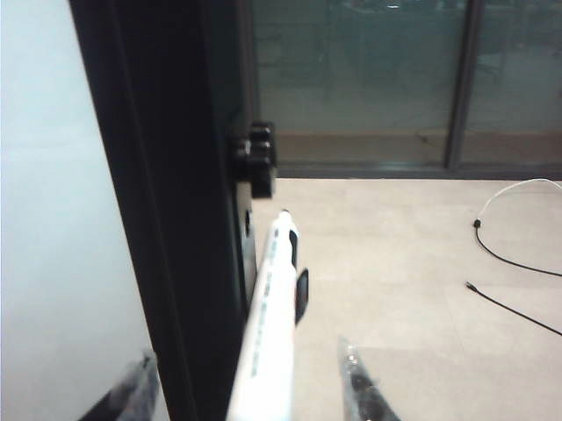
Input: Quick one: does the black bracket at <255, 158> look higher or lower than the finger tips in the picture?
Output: Higher.
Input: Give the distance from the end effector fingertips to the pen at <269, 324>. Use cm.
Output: 2.0 cm.
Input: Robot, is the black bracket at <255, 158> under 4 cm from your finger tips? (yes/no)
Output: No.
